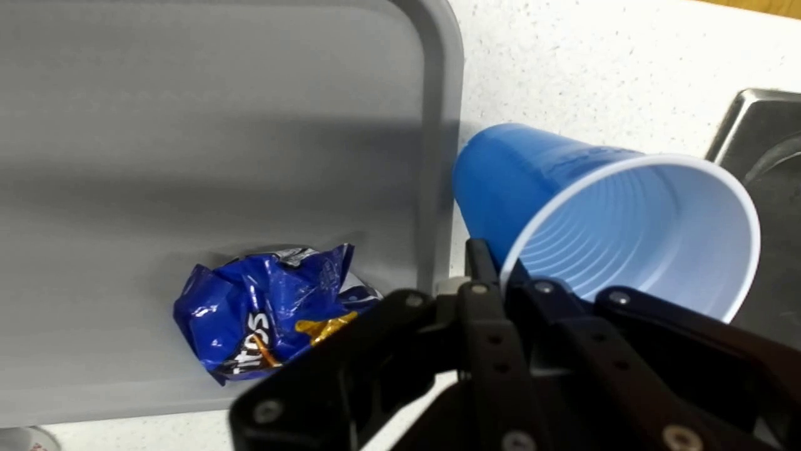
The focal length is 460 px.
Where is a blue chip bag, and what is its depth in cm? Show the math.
Location: (260, 307)
Edge pixels: (190, 344), (353, 250)
Size in the image = √((353 − 190)² + (344 − 250)²) = 188 px
Real size ≈ 11.2 cm
Distance from the camera = focal length × real size ÷ size in the image = 460 × 11.2 ÷ 188 = 27.4 cm
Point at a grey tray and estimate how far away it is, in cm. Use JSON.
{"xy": [226, 127], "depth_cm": 27.0}
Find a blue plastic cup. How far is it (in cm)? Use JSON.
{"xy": [607, 215], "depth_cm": 21.5}
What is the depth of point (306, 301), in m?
0.27
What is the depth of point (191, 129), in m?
0.27
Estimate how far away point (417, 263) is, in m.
0.33
